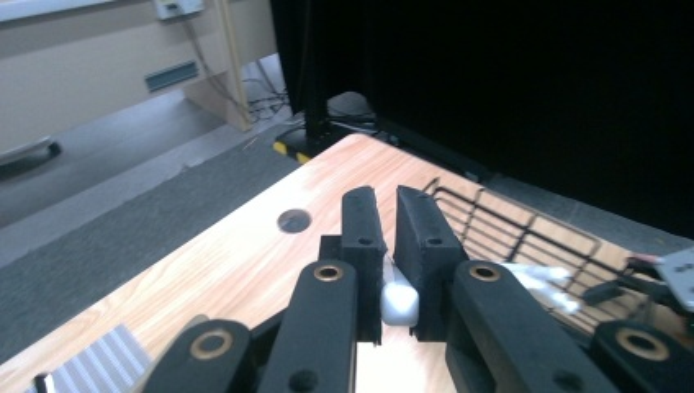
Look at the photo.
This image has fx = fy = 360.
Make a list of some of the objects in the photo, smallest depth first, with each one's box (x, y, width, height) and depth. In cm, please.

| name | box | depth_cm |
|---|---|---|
| striped gray cloth | [51, 324, 100, 69] | 37.2 |
| black wire basket | [424, 178, 224, 156] | 52.0 |

